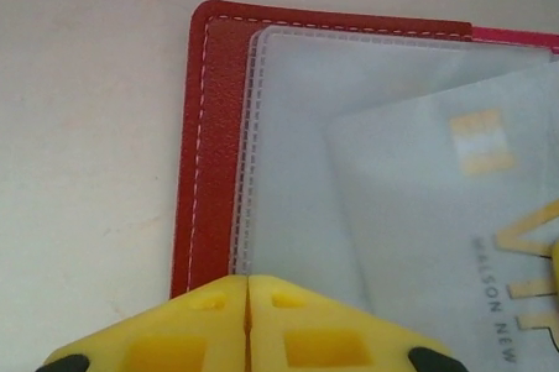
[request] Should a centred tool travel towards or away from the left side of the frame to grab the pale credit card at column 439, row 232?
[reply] Away from
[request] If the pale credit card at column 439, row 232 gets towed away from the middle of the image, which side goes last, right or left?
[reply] Left
